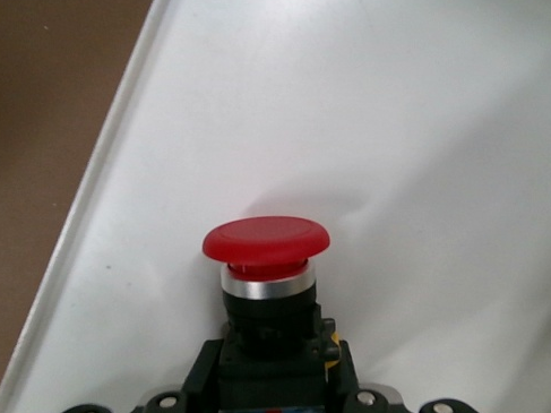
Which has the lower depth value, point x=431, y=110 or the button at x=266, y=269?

The button at x=266, y=269.

